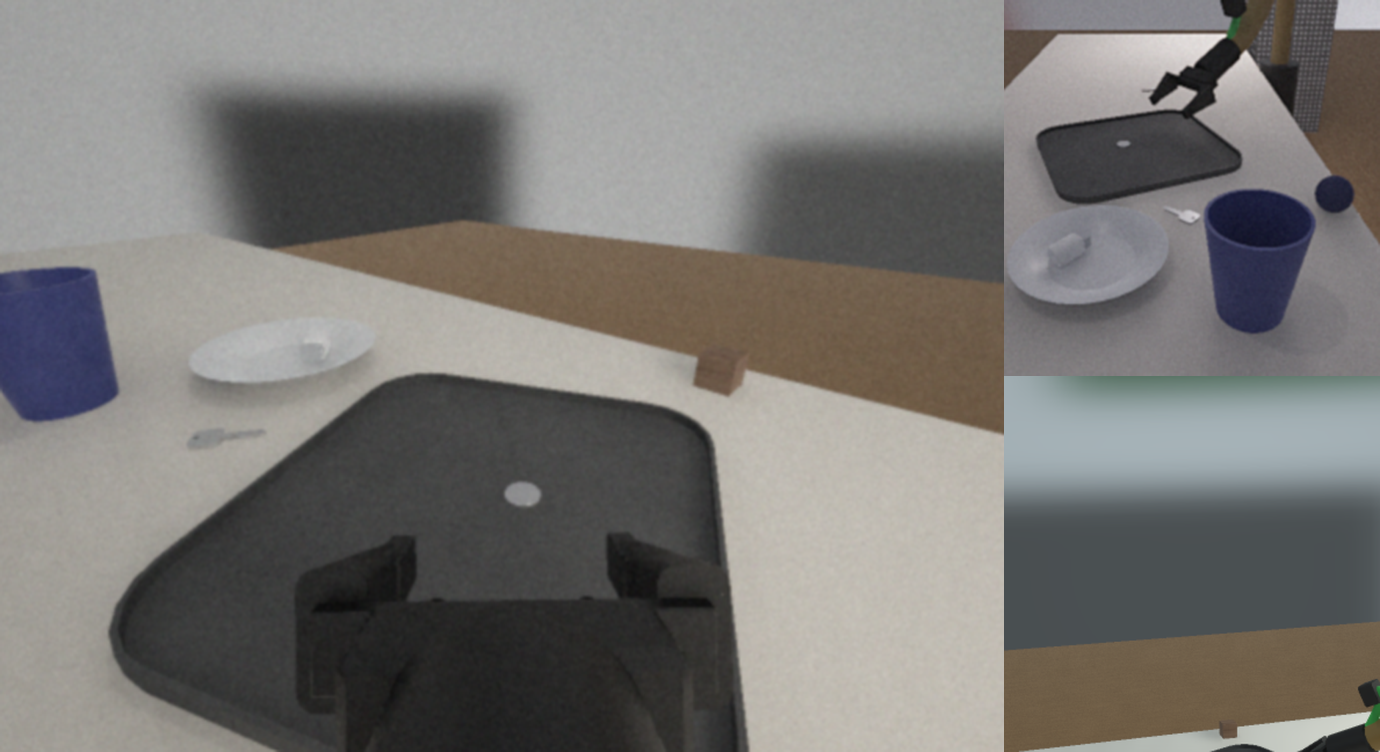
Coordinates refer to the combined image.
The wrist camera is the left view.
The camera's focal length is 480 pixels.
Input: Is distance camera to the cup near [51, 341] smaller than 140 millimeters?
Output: No.
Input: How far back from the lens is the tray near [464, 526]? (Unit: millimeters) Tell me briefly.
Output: The depth of the tray near [464, 526] is 235 millimeters.
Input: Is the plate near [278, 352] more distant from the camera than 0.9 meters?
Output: No.
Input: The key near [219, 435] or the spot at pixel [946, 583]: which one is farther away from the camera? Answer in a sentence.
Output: Ranking the key near [219, 435] and the spot at pixel [946, 583] by depth, the farther comes out as the key near [219, 435].
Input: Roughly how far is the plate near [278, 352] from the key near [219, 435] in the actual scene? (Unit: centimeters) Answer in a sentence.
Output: The distance of the plate near [278, 352] from the key near [219, 435] is about 14.2 centimeters.
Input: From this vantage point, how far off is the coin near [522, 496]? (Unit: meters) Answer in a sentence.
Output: The distance between the lens and the coin near [522, 496] is 0.251 meters.
